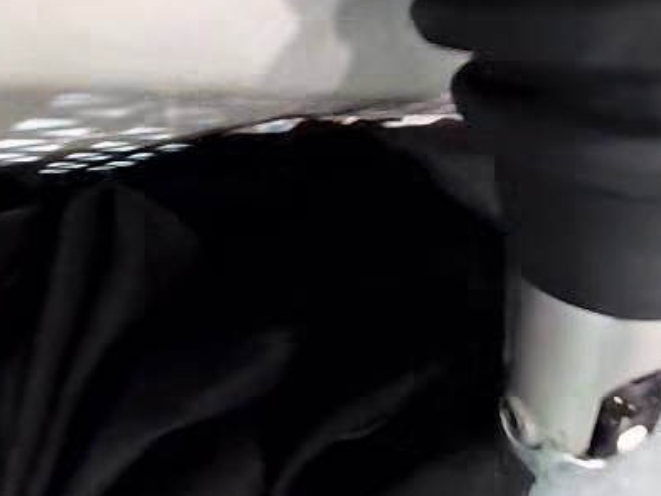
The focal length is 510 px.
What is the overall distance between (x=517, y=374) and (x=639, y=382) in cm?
1.9

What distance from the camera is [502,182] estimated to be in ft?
0.21

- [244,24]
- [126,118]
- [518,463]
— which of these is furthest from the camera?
[518,463]

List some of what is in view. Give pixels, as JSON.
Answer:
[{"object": "black garment", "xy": [194, 375]}]

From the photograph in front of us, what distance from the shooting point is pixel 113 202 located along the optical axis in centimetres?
12.3

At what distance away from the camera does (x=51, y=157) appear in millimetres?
103

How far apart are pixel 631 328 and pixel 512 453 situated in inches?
1.55

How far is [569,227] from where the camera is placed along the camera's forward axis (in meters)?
0.06

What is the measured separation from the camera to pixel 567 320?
0.07 metres

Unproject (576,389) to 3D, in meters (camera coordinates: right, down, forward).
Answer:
(0.040, 0.023, 0.080)

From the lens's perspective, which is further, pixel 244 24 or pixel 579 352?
pixel 579 352

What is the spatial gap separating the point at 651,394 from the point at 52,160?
123 millimetres

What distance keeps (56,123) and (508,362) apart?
0.08 metres

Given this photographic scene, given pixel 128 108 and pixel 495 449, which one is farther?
pixel 495 449

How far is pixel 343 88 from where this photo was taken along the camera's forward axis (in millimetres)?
77

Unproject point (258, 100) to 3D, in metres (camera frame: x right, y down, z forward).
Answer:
(-0.010, -0.021, 0.071)

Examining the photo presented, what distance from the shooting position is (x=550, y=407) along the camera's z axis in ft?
0.28

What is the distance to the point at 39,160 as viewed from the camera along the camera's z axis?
0.11 m
